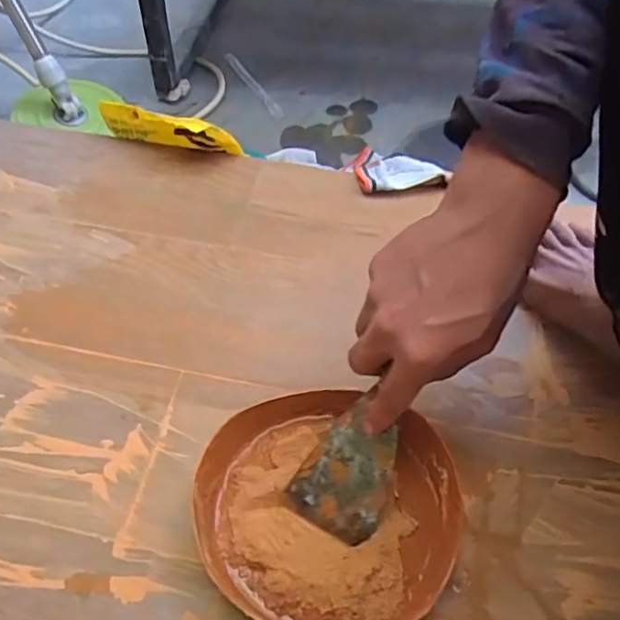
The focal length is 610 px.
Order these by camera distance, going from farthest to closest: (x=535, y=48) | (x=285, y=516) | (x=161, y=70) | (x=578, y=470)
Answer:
1. (x=161, y=70)
2. (x=578, y=470)
3. (x=285, y=516)
4. (x=535, y=48)

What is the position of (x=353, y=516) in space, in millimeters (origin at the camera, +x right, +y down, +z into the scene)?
(30, 144, 431)

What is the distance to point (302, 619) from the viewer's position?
40.5 centimetres

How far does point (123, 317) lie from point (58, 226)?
0.15m

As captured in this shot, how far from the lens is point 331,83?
1.02 metres

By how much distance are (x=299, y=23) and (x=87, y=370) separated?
0.87 meters

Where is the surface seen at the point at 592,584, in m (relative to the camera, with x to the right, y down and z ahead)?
(0.197, 0.192, 0.438)

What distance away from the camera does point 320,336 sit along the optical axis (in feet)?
1.86

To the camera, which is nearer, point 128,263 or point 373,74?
point 128,263

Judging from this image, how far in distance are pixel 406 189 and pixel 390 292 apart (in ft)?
1.14

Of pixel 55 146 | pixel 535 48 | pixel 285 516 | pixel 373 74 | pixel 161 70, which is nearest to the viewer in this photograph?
pixel 535 48

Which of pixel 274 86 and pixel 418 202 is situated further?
pixel 274 86

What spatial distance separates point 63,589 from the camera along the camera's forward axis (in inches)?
16.62

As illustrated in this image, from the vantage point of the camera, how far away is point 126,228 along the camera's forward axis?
63.6 centimetres

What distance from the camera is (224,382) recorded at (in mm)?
531

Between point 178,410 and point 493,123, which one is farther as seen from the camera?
point 178,410

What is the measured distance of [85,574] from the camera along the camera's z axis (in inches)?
16.90

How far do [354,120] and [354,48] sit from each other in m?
0.25

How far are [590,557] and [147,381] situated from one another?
36.9 centimetres

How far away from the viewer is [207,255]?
0.62 m

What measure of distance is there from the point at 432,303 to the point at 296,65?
0.83 meters

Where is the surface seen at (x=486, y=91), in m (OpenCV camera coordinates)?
(0.098, -0.121, 0.340)

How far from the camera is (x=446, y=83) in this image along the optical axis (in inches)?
40.47
